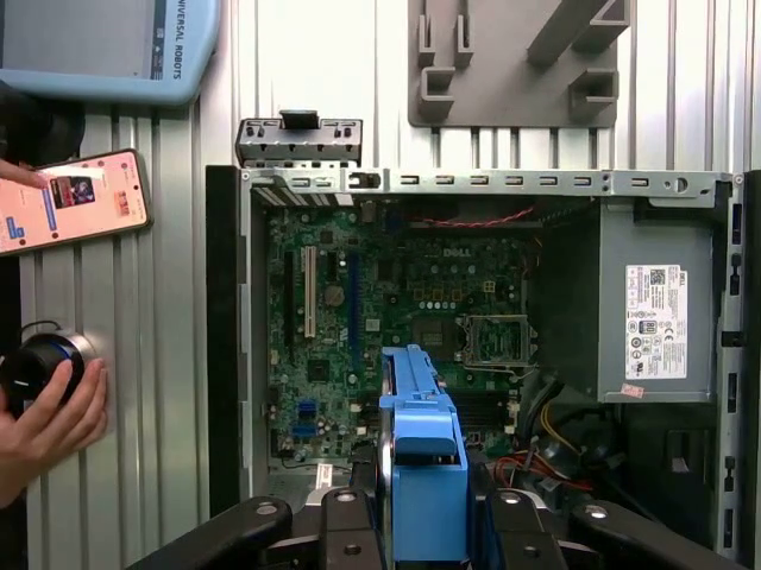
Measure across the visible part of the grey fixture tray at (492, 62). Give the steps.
Physical span: about 20.7 cm
Edge pixels: (409, 63), (616, 63)
Span in the image = 616 - 409 = 207 px
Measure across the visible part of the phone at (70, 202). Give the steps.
Physical span: about 7.5 cm
Edge pixels: (62, 164), (78, 240)
Span in the image = sqrt((78 - 62)^2 + (240 - 164)^2) = 78 px
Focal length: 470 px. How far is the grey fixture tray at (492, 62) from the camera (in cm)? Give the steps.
Depth = focal length * physical span / span in the image = 470 * 20.7 / 207 = 47.0 cm
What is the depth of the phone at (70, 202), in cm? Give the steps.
Depth = focal length * physical span / span in the image = 470 * 7.5 / 78 = 45.2 cm
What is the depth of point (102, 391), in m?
0.459
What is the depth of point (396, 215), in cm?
44.7
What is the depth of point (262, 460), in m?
0.434
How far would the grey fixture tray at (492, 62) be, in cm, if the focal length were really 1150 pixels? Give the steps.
Depth = focal length * physical span / span in the image = 1150 * 20.7 / 207 = 115.0 cm
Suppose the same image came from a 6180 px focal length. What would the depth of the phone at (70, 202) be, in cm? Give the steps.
Depth = focal length * physical span / span in the image = 6180 * 7.5 / 78 = 594.2 cm
